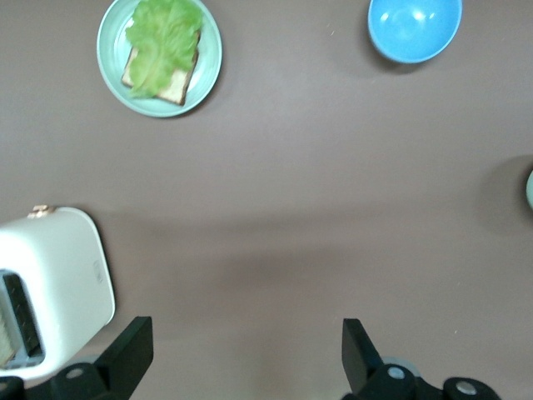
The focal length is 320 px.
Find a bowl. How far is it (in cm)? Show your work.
Location: (410, 31)
Opposite edges: (369, 31), (455, 31)
Apparent size = 455 − 369 = 86 px
Real size ≈ 12.9 cm
Distance from the camera = focal length × real size / apparent size = 320 × 12.9 / 86 = 48.0 cm
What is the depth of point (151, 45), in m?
0.495
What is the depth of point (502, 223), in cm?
56.7
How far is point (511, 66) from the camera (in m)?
0.522
